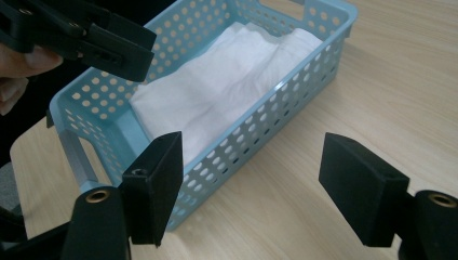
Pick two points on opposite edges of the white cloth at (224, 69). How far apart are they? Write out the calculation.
Physical span ~ 21.2 cm
Edges: (149, 138), (266, 32)
Span in the image = sqrt((266 - 149)**2 + (138 - 32)**2) = 158 px
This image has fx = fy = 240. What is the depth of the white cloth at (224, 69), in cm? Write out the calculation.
Depth = focal length * physical span / span in the image = 240 * 21.2 / 158 = 32.2 cm
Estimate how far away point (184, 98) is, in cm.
31.5
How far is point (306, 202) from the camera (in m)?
0.228
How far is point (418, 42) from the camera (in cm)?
28.0
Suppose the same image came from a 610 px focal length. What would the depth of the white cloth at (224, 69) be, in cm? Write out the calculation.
Depth = focal length * physical span / span in the image = 610 * 21.2 / 158 = 81.8 cm
